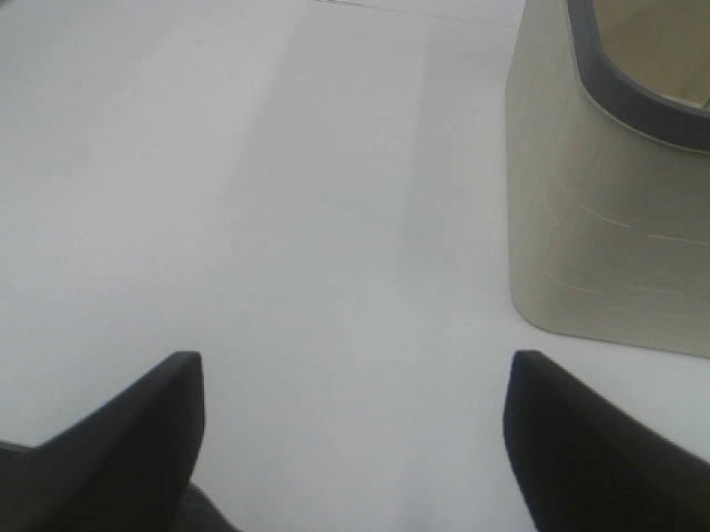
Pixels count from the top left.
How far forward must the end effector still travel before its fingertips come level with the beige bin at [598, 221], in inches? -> Estimated 7.2 inches.
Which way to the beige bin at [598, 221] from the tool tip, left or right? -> For the beige bin at [598, 221], it's right.
